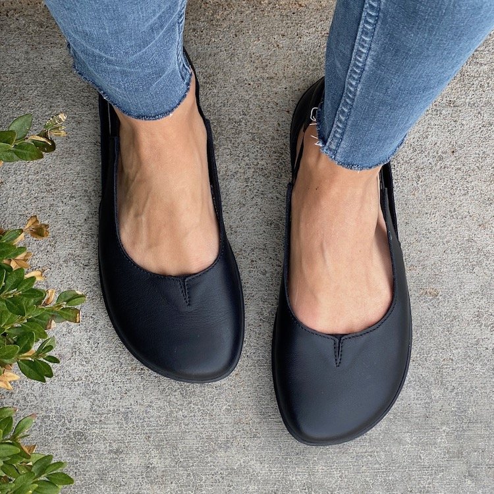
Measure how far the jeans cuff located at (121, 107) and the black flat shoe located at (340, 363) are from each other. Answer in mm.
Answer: 239
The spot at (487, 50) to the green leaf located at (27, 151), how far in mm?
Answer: 402
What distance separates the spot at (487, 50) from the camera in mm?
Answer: 636
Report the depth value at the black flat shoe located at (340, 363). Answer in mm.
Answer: 543
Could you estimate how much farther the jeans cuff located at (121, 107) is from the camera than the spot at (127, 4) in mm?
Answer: 90
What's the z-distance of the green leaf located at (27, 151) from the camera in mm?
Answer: 440
